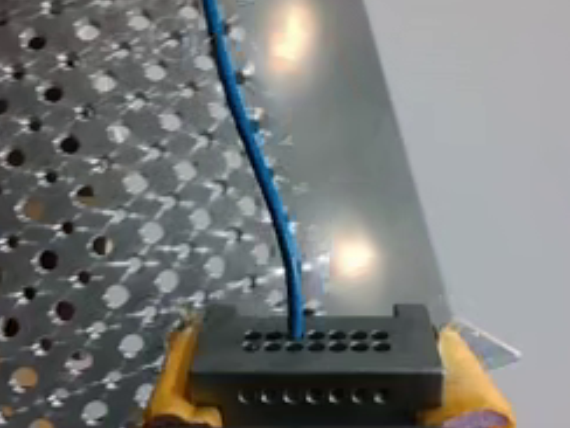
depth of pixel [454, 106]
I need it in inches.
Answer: about 12.3 in
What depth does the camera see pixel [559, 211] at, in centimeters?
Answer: about 32.2 cm
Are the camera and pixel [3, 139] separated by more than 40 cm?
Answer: no
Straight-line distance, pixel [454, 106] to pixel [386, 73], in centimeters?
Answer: about 3.4 cm
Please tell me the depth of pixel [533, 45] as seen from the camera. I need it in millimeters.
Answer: about 324 mm
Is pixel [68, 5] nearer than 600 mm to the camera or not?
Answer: yes
